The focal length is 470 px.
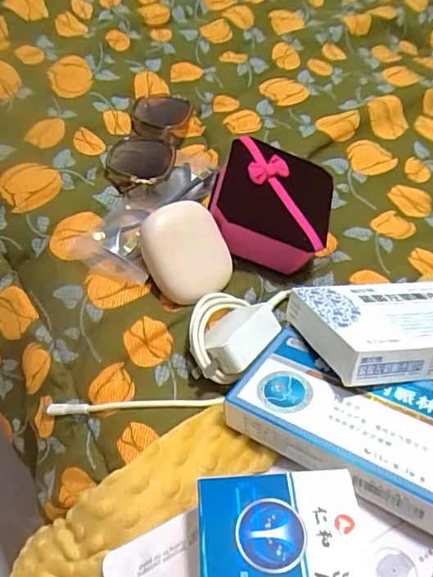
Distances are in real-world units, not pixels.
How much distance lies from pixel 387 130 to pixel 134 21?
0.312 meters

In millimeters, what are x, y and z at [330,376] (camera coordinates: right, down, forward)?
(72, 56, 303)

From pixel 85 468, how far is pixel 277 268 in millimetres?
222

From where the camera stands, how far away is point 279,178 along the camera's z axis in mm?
402

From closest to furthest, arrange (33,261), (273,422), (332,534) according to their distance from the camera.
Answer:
(332,534)
(273,422)
(33,261)

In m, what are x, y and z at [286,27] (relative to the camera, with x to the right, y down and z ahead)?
(0.084, -0.320, 0.593)

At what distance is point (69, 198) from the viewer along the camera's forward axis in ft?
1.324

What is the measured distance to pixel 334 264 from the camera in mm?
414

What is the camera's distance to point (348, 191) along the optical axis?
1.503 feet

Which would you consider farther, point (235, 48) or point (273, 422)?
point (235, 48)

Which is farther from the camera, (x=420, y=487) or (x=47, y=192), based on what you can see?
(x=47, y=192)

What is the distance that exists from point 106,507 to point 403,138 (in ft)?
1.492

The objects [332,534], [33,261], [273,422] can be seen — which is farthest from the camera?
[33,261]

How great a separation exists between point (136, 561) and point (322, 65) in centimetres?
53.3

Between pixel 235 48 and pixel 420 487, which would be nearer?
pixel 420 487

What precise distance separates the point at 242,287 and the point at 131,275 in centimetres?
9.3

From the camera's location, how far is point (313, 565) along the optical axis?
222 mm

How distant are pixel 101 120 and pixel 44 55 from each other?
0.338ft

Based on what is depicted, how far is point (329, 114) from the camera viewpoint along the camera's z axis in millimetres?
509

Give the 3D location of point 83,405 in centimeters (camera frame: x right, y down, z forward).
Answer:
(-9.4, 8.3, 32.5)

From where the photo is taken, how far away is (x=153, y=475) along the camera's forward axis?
285 millimetres

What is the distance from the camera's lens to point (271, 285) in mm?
405

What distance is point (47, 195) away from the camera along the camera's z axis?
0.403 m
